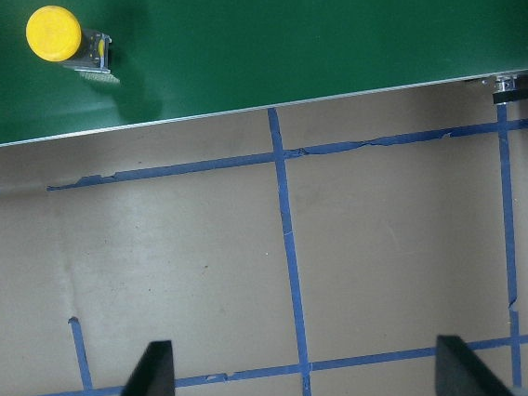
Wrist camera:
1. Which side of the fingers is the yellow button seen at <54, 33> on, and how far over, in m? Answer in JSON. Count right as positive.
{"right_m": -0.164}
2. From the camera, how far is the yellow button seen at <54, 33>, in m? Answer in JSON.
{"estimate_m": 0.304}
